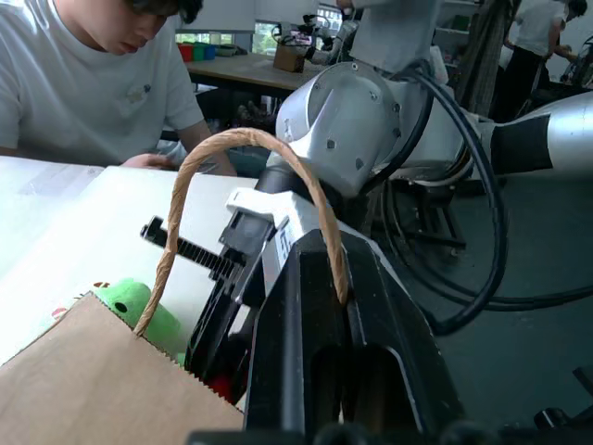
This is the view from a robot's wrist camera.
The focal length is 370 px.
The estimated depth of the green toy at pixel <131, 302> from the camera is 10.2 in.
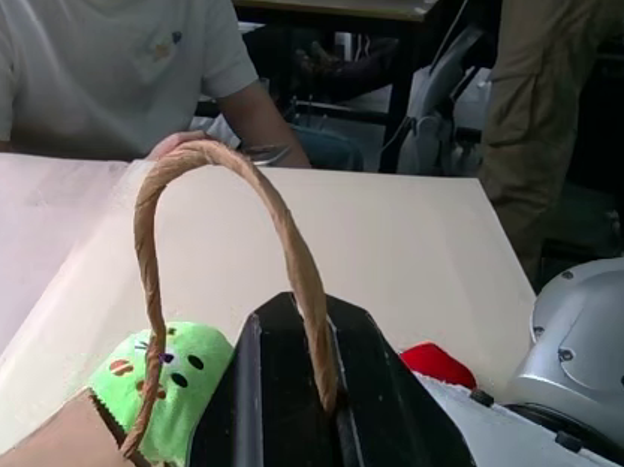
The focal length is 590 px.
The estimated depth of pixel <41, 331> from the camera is 14.5 in.
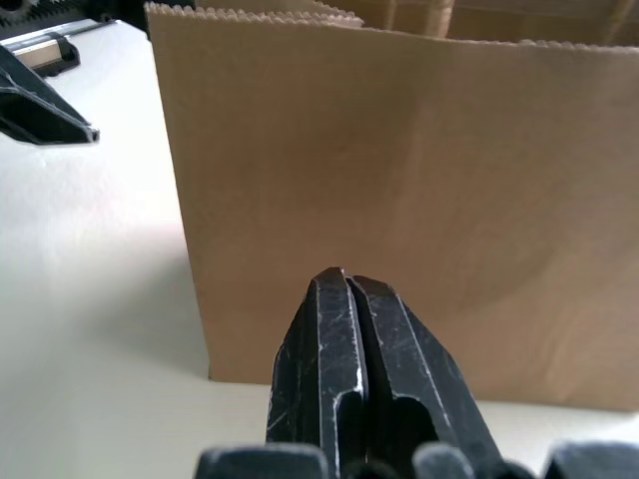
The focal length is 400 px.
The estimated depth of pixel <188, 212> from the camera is 4.7 in.
